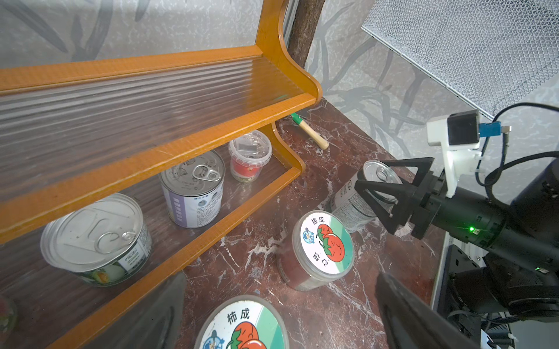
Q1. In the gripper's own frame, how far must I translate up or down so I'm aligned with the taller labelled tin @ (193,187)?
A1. Move the gripper 2.7 cm down.

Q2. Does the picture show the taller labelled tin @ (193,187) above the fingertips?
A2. Yep.

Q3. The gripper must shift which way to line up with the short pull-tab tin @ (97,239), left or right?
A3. Easy: left.

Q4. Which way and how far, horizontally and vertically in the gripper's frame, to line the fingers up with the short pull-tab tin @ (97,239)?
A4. Go 17.4 cm left and 4.9 cm down.

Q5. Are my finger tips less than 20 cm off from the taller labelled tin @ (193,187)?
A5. yep

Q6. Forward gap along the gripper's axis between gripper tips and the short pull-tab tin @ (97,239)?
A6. Estimated 7.9 cm.

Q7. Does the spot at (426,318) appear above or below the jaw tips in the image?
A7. In the image, the spot at (426,318) is below the jaw tips.

